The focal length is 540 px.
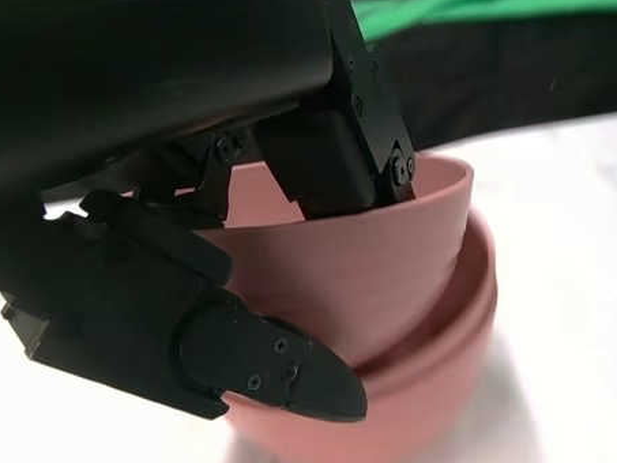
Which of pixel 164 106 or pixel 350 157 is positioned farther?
pixel 350 157

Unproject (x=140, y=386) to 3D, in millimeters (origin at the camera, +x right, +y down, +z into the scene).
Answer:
(-28, 26, 92)

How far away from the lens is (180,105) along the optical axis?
0.071 meters

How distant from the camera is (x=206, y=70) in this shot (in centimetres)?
7.2

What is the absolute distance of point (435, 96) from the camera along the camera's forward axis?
0.727 m

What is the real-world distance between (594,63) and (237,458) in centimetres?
66.7

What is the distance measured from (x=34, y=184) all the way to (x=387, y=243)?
8.3 centimetres

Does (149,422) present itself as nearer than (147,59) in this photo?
No

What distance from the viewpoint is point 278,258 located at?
0.126 metres

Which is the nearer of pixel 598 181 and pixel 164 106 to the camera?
pixel 164 106

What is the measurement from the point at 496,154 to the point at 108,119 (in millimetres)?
467

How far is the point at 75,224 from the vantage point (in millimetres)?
85

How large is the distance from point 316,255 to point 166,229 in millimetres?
41

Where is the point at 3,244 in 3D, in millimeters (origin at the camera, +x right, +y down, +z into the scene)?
(-42, 2, 77)

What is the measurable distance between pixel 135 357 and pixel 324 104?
0.062m

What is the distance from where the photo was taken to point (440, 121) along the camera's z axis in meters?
0.736

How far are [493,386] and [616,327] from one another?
0.072 meters

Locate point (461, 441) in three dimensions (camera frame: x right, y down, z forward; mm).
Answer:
(60, 82, 207)

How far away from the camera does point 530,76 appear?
68.4cm

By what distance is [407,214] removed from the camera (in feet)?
0.423

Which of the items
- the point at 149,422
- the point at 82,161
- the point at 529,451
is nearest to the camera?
the point at 82,161

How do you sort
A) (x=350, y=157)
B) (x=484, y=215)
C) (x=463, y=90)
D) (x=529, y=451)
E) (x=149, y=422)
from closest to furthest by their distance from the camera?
(x=350, y=157), (x=529, y=451), (x=149, y=422), (x=484, y=215), (x=463, y=90)

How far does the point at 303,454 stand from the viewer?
0.177 meters
